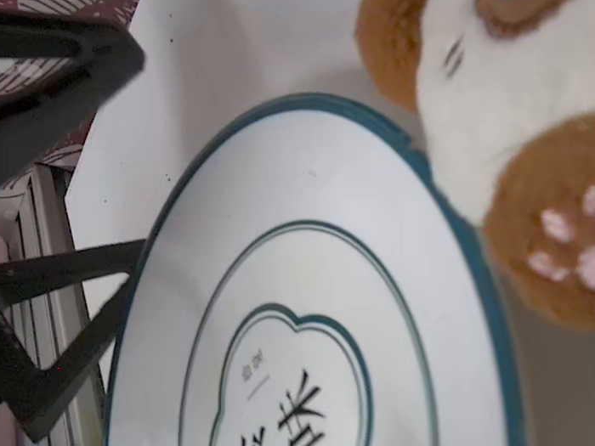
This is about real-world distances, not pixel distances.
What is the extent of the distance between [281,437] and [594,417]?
0.079 m

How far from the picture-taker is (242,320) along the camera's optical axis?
16.8cm

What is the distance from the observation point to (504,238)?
0.259ft

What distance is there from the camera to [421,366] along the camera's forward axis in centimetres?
10.8

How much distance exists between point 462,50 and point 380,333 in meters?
0.056

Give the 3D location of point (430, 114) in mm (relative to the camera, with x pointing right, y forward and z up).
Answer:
(23, 98, 16)

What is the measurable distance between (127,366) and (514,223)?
0.171 meters

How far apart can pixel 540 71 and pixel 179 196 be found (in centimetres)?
13.9

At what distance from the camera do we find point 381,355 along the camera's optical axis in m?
0.119

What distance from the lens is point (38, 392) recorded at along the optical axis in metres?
0.208

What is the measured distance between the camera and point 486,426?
9.0cm

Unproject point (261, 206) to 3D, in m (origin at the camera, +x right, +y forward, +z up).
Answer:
(-0.009, 0.164, 0.003)

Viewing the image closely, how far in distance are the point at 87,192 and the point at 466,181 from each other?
0.946ft

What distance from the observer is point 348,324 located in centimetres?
13.0

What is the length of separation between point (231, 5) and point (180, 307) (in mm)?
112

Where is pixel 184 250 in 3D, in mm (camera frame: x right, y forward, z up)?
(-36, 196, -10)

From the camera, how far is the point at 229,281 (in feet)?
0.578

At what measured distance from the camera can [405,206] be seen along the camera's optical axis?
0.116 m
